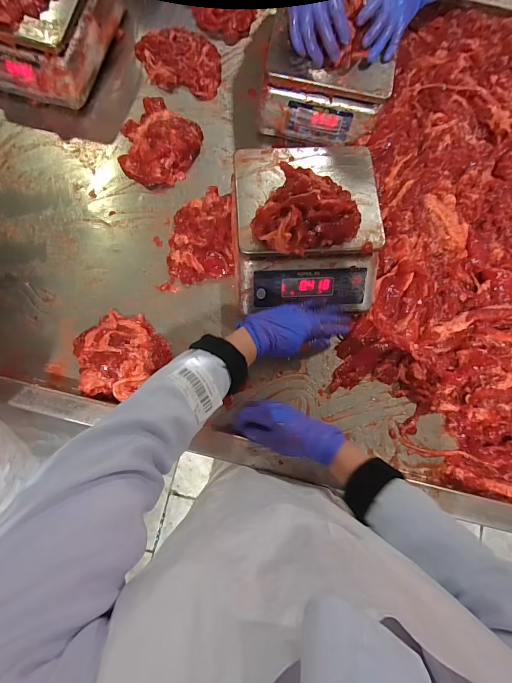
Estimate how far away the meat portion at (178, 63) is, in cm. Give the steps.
Edge pixels: (136, 58), (220, 58)
Real size ≈ 17.2 cm
Apparent size = 220 − 136 = 84 px
Focal length ≈ 330 px
Distance from the camera = focal length × real size / apparent size = 330 × 17.2 / 84 = 67.6 cm
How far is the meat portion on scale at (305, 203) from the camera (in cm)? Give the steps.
Edge pixels: (269, 195), (355, 237)
Real size ≈ 13.9 cm
Apparent size = √((355 − 269)² + (237 − 195)²) = 96 px
Distance from the camera = focal length × real size / apparent size = 330 × 13.9 / 96 = 47.8 cm
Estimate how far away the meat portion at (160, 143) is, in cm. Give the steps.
Edge pixels: (181, 116), (134, 181)
Real size ≈ 15.5 cm
Apparent size = √((181 − 134)² + (181 − 116)²) = 80 px
Distance from the camera = focal length × real size / apparent size = 330 × 15.5 / 80 = 63.9 cm
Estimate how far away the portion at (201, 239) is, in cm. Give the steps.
Edge pixels: (210, 187), (210, 280)
Real size ≈ 16.7 cm
Apparent size = 280 − 187 = 93 px
Distance from the camera = focal length × real size / apparent size = 330 × 16.7 / 93 = 59.3 cm
